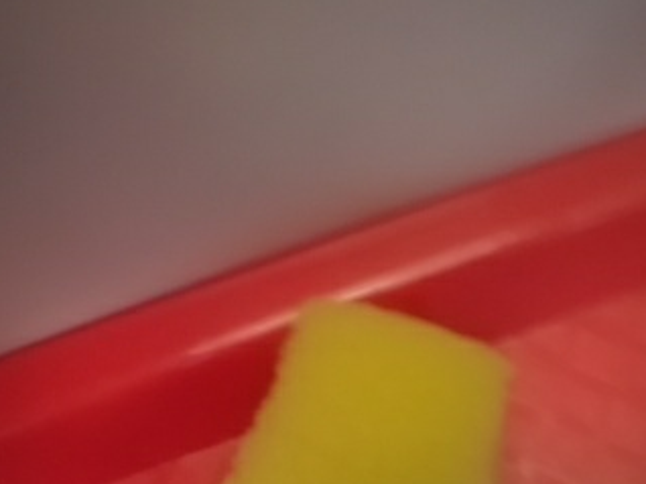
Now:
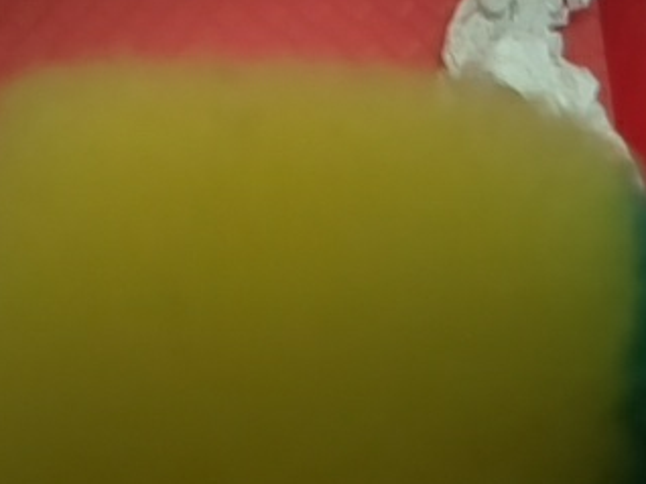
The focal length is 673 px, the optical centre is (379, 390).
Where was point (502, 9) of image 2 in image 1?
out of view
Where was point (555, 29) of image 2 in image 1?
out of view
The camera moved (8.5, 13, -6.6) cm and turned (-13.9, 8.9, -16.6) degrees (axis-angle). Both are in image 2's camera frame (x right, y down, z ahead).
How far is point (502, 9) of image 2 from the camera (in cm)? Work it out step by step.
Match in image 1: out of view, so can't triangulate
Depth by eye ~ 16.9 cm
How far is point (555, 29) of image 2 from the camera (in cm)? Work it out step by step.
Match in image 1: out of view, so can't triangulate
Depth by eye ~ 17.5 cm
